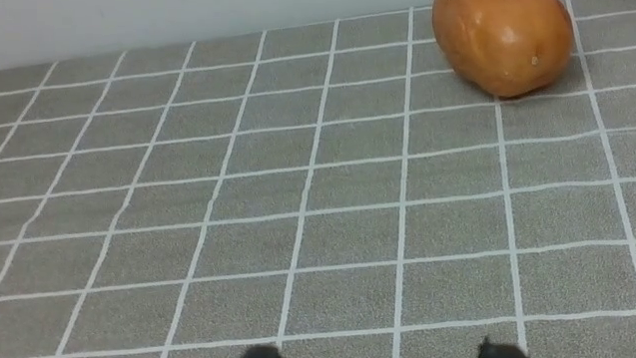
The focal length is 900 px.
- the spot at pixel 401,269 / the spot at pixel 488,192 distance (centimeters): 5.2
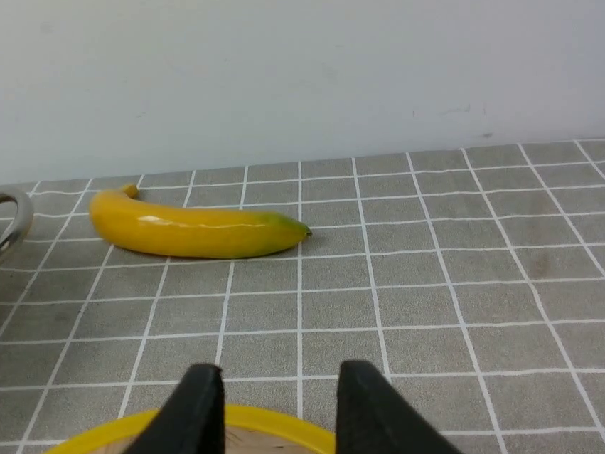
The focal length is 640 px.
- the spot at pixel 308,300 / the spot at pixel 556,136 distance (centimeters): 31.1
